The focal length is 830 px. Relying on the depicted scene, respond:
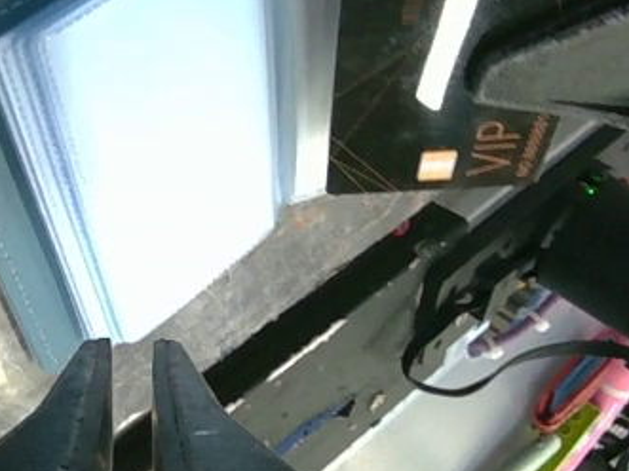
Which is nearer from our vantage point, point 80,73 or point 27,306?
point 80,73

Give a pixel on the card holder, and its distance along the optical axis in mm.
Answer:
[160, 158], 178 mm

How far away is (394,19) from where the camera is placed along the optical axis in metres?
0.178

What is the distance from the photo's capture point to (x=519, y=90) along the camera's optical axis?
7.61 inches

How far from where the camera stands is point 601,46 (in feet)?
0.605

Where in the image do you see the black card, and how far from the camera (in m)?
(445,44), 0.185 m

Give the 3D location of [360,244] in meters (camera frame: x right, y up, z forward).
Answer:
(0.015, -0.003, 0.312)

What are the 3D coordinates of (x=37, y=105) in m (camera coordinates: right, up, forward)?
(-0.051, 0.024, 0.145)

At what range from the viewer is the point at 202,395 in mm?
112

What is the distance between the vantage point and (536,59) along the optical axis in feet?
0.609

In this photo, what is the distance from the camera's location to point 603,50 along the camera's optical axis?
0.185m

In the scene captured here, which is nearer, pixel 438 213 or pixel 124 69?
pixel 124 69

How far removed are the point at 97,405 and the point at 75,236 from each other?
2.91 inches

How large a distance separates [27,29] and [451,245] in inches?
10.60

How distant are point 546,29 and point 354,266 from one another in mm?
167

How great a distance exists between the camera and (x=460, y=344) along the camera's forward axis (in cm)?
46.1

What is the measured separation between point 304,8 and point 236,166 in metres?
0.040

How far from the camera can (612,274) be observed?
0.408 m
